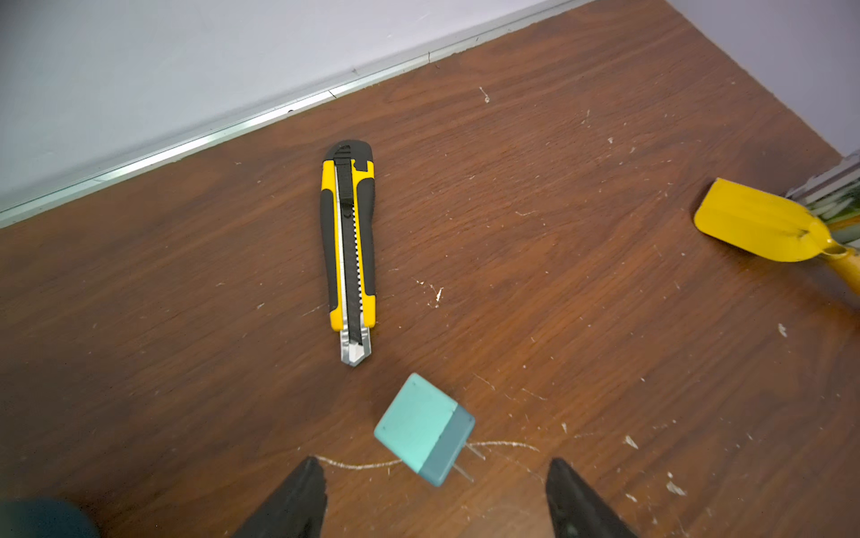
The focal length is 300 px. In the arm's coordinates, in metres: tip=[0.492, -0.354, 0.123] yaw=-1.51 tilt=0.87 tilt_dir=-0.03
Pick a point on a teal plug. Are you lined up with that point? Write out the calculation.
Teal plug: pixel (419, 427)
Going straight down, the gripper lands at: (416, 448)
Offset right in the image ≈ 0.002 m
Offset up in the image ≈ 0.010 m
Image right, in the arm's axes = (cos(yaw), sin(yaw)) = (cos(-1.51), sin(-1.51)) = (0.061, -0.998)
Image up, in the arm's axes = (-sin(yaw), cos(yaw)) = (0.998, 0.061)
Move = offset right · image right + offset up · image up = 0.002 · (0.061, -0.998) + 0.010 · (0.998, 0.061) = (0.010, -0.001) m
New position = tip + move = (0.492, -0.354) + (0.010, -0.001) = (0.502, -0.355) m
Distance to move = √(0.010² + (-0.001)²) = 0.010 m
Lined up (within 0.02 m)? 0.010 < 0.02, so yes
